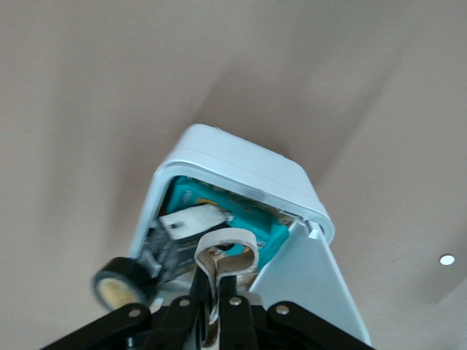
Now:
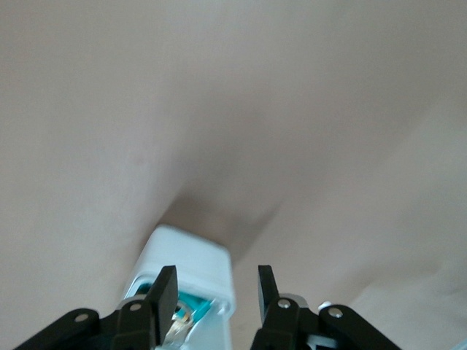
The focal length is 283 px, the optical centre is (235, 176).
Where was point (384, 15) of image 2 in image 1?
out of view
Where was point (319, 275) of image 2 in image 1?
[448, 206]
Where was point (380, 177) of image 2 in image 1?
out of view
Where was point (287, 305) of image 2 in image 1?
on the gripper
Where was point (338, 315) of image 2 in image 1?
on the gripper
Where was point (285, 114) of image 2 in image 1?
out of view
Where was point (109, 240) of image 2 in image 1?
[126, 152]
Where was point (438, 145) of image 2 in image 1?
out of view
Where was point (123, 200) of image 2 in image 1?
[141, 80]
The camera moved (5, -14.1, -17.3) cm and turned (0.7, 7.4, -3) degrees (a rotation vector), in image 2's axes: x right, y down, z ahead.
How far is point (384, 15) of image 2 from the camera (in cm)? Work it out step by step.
In image 1: out of view, so can't triangulate
Estimated depth ~ 35.0 cm
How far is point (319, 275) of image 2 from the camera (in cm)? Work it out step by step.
In image 1: (448, 206)
Lens distortion: small
Without the rotation = (448, 206) rotated by (-0.7, -7.4, 3) degrees = (394, 216)
Disparity in x = 394 - 319 = 75 px
Pixels from centre = 394 - 235 = 159 px
Depth = (focal length * move right - pixels from centre * move ahead) / disparity = (283 * 5 - 159 * (-17.3)) / 75 = (1415 - (-2750.7)) / 75 = 4165.7 / 75 = 55.5 cm
